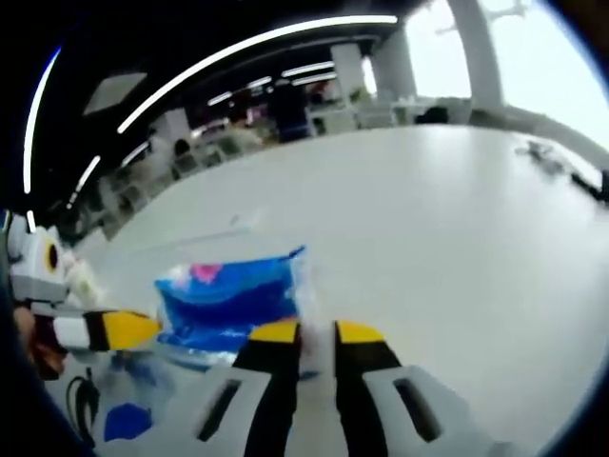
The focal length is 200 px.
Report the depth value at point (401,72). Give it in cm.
306.2 cm
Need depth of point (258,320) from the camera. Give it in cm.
12.6 cm
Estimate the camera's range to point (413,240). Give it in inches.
6.6 in
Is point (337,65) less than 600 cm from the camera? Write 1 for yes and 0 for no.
1
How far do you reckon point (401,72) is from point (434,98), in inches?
54.9 in
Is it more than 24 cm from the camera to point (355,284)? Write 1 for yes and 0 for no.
0
